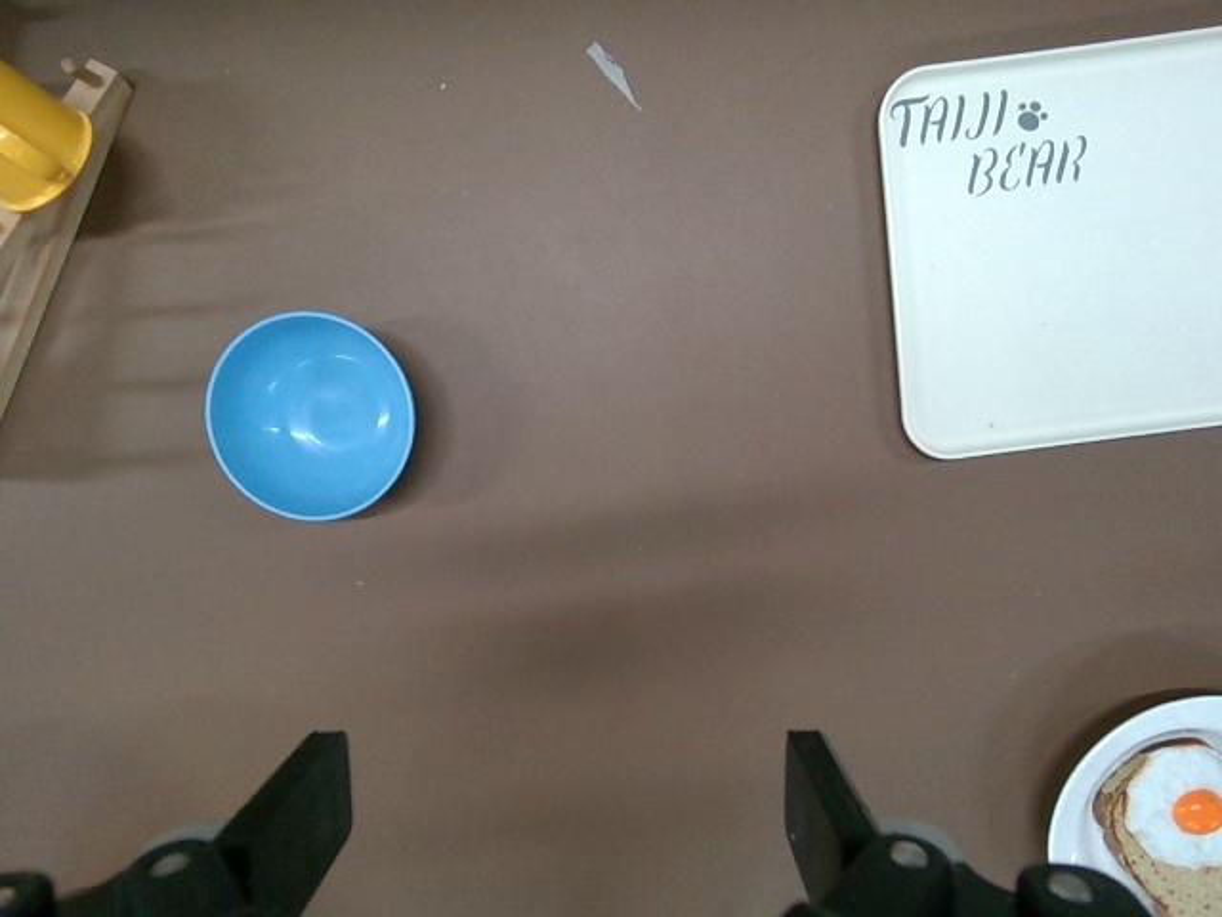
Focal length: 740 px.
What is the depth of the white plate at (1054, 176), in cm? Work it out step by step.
True size ≈ 26.6 cm
Opposite edges: (1047, 52), (1079, 442)
Apparent size = √((1079 - 1047)² + (442 - 52)²) = 391 px
Depth = focal length · true size / apparent size = 740 · 26.6 / 391 = 50.3 cm
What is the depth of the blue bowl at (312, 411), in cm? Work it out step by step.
True size ≈ 13.7 cm
Opposite edges: (311, 312), (311, 518)
Apparent size = 518 - 312 = 206 px
Depth = focal length · true size / apparent size = 740 · 13.7 / 206 = 49.2 cm
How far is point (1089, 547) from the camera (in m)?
0.536
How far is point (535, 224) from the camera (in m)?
0.508
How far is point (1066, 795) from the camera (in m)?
0.536
